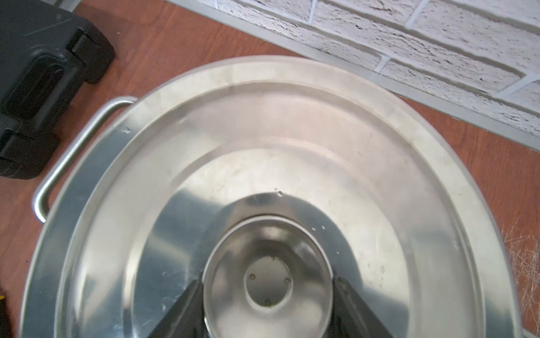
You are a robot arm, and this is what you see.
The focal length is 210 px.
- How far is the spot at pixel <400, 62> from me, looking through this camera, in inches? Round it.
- 13 inches
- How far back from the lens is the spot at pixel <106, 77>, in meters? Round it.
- 0.34 meters
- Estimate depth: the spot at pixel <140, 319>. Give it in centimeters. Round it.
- 11 centimeters
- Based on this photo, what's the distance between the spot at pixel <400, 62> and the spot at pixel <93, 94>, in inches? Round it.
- 19 inches
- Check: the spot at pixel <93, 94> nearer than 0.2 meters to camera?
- nope
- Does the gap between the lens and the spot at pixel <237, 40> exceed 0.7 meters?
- nope
